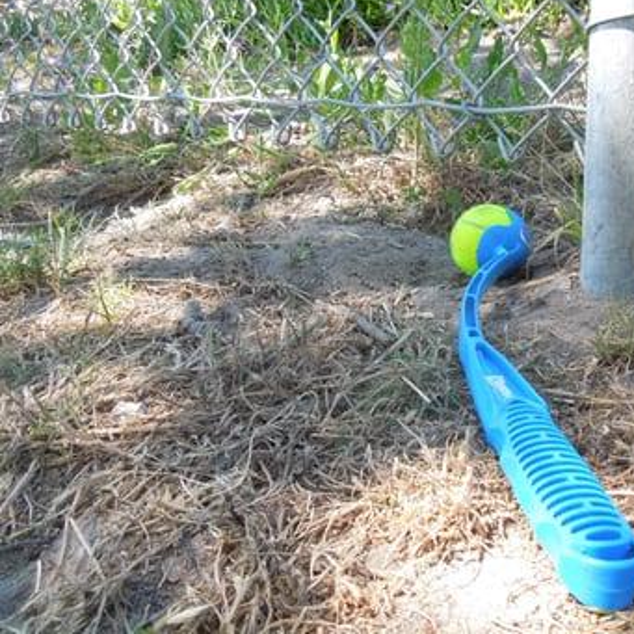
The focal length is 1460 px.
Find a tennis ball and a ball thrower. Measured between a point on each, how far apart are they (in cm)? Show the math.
Tennis ball: at (488, 237), depth ≈ 119.9 cm
Ball thrower: at (536, 435), depth ≈ 96.2 cm
Offset in the image plane ≈ 13.9 cm
Depth offset = 119.9 - 96.2 = 23.7 cm
Distance = sqrt(offset in the image plane^2 + depth offset^2) = sqrt(13.9^2 + 23.7^2) = 27.5 cm
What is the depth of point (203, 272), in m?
1.295
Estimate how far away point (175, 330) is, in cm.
119.7
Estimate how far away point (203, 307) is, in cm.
123.0
